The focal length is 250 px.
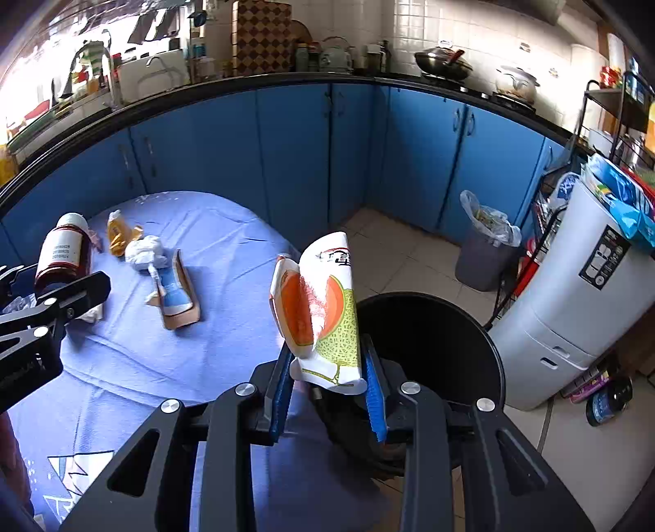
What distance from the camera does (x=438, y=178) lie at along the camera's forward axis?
1.07 meters

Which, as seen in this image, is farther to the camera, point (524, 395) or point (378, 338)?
point (524, 395)

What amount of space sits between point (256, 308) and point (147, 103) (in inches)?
22.13

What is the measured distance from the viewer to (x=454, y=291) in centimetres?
102.4

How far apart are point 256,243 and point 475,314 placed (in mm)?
993

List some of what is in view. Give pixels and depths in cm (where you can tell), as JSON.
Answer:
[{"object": "torn box", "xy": [176, 291], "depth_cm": 20.8}, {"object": "melon-print carton", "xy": [319, 311], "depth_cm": 11.2}, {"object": "white appliance", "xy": [581, 295]}, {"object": "black trash bin", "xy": [450, 327], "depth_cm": 30.4}, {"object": "bottle", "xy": [64, 254]}]

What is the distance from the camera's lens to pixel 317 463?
0.14m

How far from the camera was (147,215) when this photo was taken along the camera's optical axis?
32.2 cm

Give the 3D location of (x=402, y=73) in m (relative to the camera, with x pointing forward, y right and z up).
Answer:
(1.186, 0.494, 1.335)

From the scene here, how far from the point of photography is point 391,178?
1228 mm

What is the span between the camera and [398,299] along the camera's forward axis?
30.9cm

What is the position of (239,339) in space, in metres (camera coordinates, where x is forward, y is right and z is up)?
(0.185, -0.068, -0.049)

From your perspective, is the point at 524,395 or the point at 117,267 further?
the point at 524,395

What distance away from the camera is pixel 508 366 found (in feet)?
1.91

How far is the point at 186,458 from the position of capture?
0.168ft

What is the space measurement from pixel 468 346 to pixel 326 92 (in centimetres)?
94.5

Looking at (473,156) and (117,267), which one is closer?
(117,267)

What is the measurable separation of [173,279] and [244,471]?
0.757 feet
